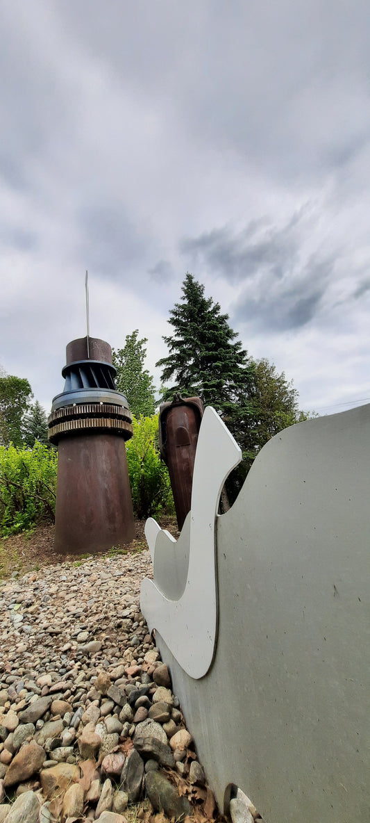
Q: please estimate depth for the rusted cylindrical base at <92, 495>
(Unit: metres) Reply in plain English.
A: About 4.47 meters from the camera.
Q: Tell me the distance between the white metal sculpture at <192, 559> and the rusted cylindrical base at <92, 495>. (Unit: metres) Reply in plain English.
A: Close to 2.65 meters.
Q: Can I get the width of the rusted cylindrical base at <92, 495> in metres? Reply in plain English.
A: The rusted cylindrical base at <92, 495>: about 0.78 meters.
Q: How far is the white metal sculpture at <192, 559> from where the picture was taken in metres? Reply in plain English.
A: That's 2.02 meters.
